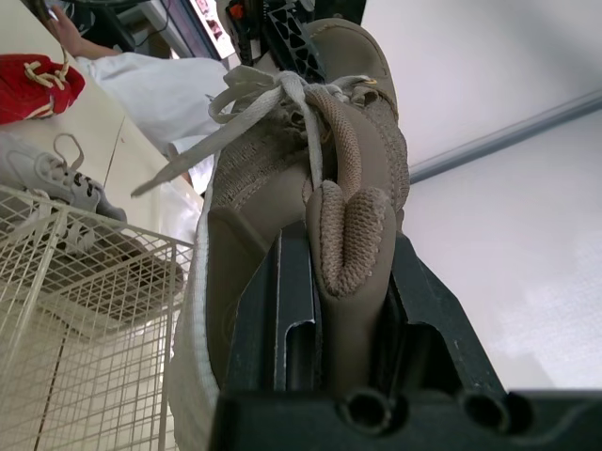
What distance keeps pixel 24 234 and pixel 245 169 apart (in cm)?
27.8

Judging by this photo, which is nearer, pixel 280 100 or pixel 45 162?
pixel 280 100

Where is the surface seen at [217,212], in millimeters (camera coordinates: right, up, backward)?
(-25, 4, -111)

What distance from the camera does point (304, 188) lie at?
10.3 cm

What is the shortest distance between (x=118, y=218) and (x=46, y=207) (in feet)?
0.371

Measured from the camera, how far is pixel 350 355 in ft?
0.220

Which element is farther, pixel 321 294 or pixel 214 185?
pixel 214 185

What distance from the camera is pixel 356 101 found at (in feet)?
0.437

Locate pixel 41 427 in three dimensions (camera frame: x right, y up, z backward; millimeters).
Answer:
(-215, -167, -301)

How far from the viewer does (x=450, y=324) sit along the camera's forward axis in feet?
0.198

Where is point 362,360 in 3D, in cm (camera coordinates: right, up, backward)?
(1.1, -2.5, -6.7)

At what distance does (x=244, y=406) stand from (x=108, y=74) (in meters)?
1.039

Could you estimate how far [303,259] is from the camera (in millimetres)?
70

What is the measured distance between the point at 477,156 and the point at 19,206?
3.084 ft

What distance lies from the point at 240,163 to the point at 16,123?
460 mm

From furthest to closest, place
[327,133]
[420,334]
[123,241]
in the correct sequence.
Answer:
[123,241]
[327,133]
[420,334]

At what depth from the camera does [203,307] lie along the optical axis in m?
0.090

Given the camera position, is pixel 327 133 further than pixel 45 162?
No

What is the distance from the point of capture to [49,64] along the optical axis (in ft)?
1.430

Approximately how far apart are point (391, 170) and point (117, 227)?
0.953 ft

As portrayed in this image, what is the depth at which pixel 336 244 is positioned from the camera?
0.229 ft

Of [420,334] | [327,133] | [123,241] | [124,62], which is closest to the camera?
[420,334]

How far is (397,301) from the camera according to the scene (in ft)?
0.208
